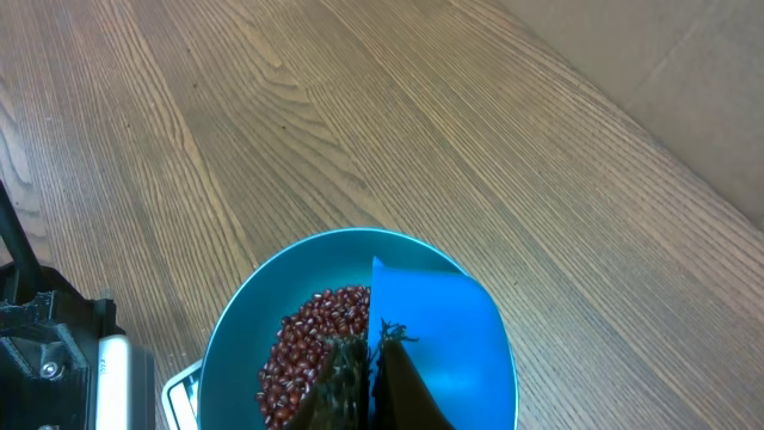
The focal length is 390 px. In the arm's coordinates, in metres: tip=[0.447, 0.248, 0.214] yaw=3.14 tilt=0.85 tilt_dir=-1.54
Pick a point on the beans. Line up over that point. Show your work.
Beans: pixel (312, 341)
Going straight down, the gripper lands at: (390, 376)
Gap right in the picture ≈ -0.051 m
Gap up in the picture ≈ 0.021 m
Picture right, in the arm's axes = (cos(yaw), sin(yaw)) = (cos(3.14), sin(3.14)) = (-1.000, 0.002)
Picture up, in the arm's axes = (-sin(yaw), cos(yaw)) = (-0.002, -1.000)
Move = gap right * picture right + gap up * picture up = -0.051 * (-1.000, 0.002) + 0.021 * (-0.002, -1.000) = (0.051, -0.021) m
New position = tip + move = (0.447, 0.248) + (0.051, -0.021) = (0.498, 0.227) m
Length of the move = sqrt(0.051^2 + (-0.021)^2) = 0.055 m
Lined up before the move (within 0.02 m)? 0.055 >= 0.02, so no
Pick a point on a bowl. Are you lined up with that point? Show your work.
Bowl: pixel (239, 329)
Going straight down, the gripper lands at: (390, 376)
Gap right in the picture ≈ -0.089 m
Gap up in the picture ≈ 0.024 m
Picture right, in the arm's axes = (cos(yaw), sin(yaw)) = (cos(3.14), sin(3.14)) = (-1.000, 0.002)
Picture up, in the arm's axes = (-sin(yaw), cos(yaw)) = (-0.002, -1.000)
Move = gap right * picture right + gap up * picture up = -0.089 * (-1.000, 0.002) + 0.024 * (-0.002, -1.000) = (0.089, -0.024) m
New position = tip + move = (0.447, 0.248) + (0.089, -0.024) = (0.536, 0.224) m
Length of the move = sqrt(0.089^2 + (-0.024)^2) = 0.092 m
Lined up (within 0.02 m)? 0.092 >= 0.02, so no
